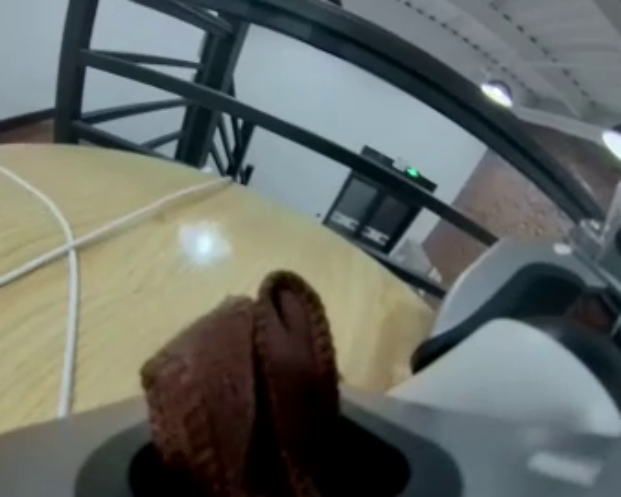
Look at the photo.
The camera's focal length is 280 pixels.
Prompt: From the camera, how far is the spot at pixel column 334, row 302?
Response: 0.7 ft

Prompt: Next, the distance between the spot at pixel column 286, row 87 and the spot at pixel column 386, row 150.
Response: 6.1 ft

Prompt: How much farther away does the spot at pixel column 376, row 216 sit than the spot at pixel column 192, row 367?
Response: 16.2 ft

Prompt: What's the z-distance of the spot at pixel column 386, row 150 from the camera?
Response: 14.5 ft

Prompt: Which is the more distant of the spot at pixel column 286, row 87 and the spot at pixel column 391, row 243?
Response: the spot at pixel column 391, row 243

Prompt: The spot at pixel column 118, row 310 is how far from the camera?
Response: 0.4 ft

